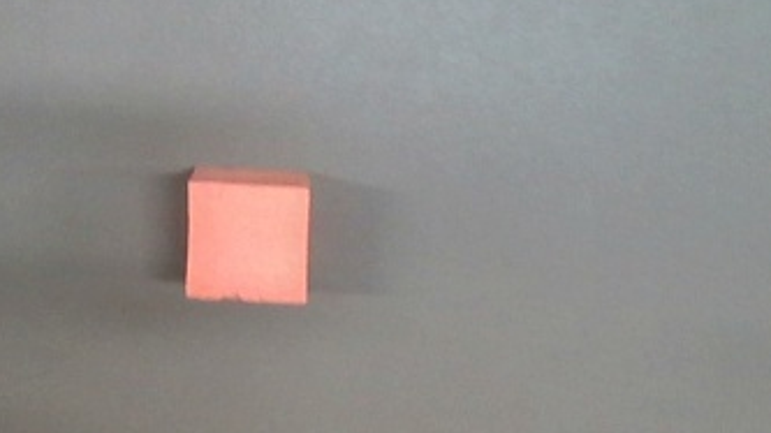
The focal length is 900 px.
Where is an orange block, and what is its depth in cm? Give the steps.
Position in the image: (248, 214)
Edge pixels: (189, 233), (309, 238)
Size in pixels = √((309 − 189)² + (238 − 233)²) = 120 px
Physical size ≈ 6.2 cm
Depth = focal length × physical size ÷ size in pixels = 900 × 6.2 ÷ 120 = 46.5 cm
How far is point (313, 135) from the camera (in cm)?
50.7
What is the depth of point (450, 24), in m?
0.493
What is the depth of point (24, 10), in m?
0.492
